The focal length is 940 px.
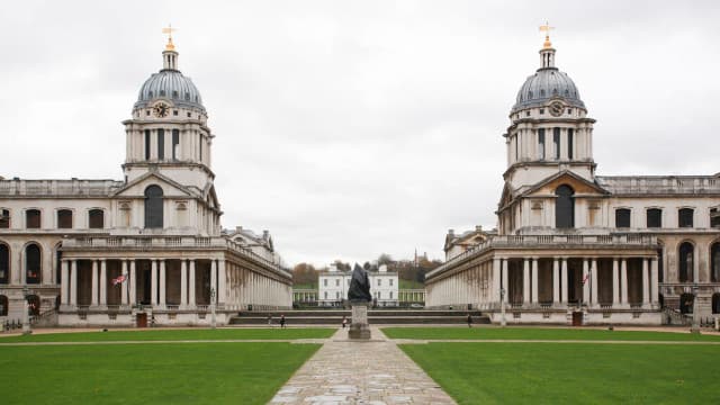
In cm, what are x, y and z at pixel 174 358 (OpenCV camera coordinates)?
(-790, 665, 4009)

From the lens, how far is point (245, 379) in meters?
30.3

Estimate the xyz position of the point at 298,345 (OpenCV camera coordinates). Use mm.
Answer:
(-3210, 7510, 49156)

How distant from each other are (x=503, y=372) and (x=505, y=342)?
20790 mm

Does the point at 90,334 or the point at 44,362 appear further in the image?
the point at 90,334

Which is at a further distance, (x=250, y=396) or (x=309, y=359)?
(x=309, y=359)

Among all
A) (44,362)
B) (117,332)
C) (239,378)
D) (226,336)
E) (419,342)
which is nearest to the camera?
(239,378)

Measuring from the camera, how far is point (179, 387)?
2797 cm

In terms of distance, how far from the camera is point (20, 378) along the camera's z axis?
31266 millimetres

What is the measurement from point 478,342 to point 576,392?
26.3 m

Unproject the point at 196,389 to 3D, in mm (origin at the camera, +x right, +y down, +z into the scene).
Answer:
(-4773, 5462, 27375)

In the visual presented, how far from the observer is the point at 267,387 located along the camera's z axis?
90.6 ft

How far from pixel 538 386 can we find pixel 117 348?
88.8 feet

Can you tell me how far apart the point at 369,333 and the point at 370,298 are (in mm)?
4725

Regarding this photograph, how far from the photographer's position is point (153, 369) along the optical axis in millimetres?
34156

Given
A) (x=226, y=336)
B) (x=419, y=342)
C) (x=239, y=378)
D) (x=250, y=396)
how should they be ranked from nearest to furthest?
(x=250, y=396) < (x=239, y=378) < (x=419, y=342) < (x=226, y=336)

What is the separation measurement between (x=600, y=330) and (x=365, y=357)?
43.2m

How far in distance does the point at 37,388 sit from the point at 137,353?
1546cm

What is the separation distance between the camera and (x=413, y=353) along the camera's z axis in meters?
41.9

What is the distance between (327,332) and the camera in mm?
69812

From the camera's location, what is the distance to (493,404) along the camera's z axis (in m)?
23.9

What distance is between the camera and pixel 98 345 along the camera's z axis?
5100 centimetres

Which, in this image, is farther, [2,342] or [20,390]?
[2,342]
